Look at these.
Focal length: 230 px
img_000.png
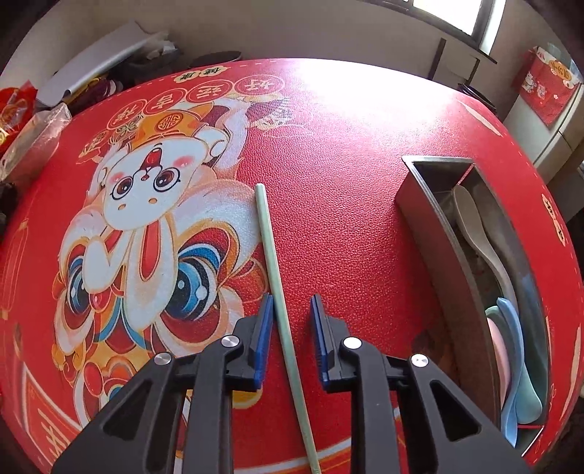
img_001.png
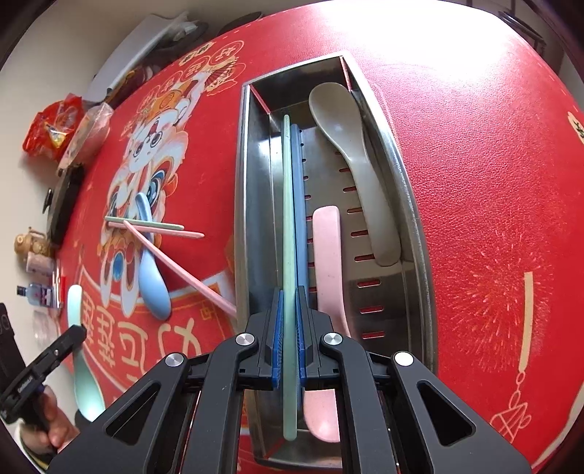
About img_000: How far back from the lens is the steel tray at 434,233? 126 mm
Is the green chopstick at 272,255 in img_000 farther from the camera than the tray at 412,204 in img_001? yes
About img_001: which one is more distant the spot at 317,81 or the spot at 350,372 the spot at 317,81
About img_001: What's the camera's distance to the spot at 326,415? 102 mm
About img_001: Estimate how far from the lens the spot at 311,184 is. 158 mm
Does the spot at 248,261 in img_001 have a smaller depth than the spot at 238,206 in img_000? yes
